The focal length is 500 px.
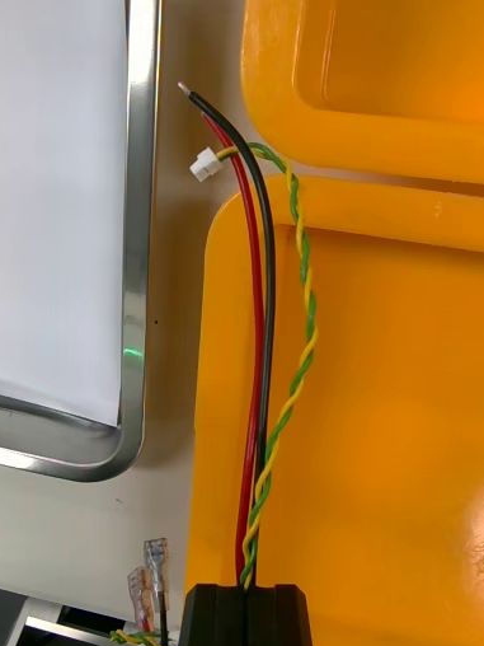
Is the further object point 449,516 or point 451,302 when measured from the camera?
point 449,516

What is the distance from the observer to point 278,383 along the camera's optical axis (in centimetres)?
24.4

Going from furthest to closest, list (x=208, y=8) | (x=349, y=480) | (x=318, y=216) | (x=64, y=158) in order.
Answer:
(x=349, y=480), (x=64, y=158), (x=208, y=8), (x=318, y=216)

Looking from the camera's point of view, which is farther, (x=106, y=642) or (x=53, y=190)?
(x=106, y=642)

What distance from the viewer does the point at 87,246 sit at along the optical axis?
0.788 ft

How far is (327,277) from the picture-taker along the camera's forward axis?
22.5cm

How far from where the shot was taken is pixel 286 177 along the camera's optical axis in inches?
5.99

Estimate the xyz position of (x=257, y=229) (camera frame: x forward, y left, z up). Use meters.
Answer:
(0.155, -0.005, 0.028)

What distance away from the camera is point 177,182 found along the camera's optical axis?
0.227 metres

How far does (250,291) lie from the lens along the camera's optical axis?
164 millimetres

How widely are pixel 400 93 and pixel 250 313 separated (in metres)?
0.108

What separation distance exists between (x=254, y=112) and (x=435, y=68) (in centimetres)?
9.0

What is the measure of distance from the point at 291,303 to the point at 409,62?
0.344ft

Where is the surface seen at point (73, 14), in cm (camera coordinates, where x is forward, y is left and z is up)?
(21.0, 6.8, 12.4)

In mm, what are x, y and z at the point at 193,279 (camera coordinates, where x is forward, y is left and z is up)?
(240, 23, 20)

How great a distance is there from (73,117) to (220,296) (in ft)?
0.386

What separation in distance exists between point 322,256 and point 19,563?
0.285 metres

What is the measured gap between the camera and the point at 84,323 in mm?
253

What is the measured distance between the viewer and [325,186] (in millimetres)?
151

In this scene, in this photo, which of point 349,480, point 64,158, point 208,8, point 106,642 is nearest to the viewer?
point 208,8

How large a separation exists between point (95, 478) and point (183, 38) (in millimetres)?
201

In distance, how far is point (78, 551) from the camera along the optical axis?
312 mm

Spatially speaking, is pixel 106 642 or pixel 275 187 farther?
pixel 106 642
